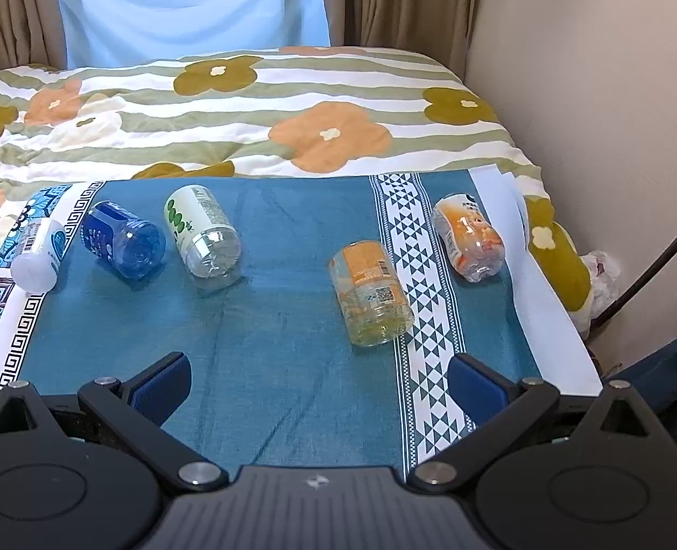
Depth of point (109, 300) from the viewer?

38.9 cm

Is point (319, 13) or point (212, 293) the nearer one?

Point (212, 293)

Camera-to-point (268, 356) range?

36.3 cm

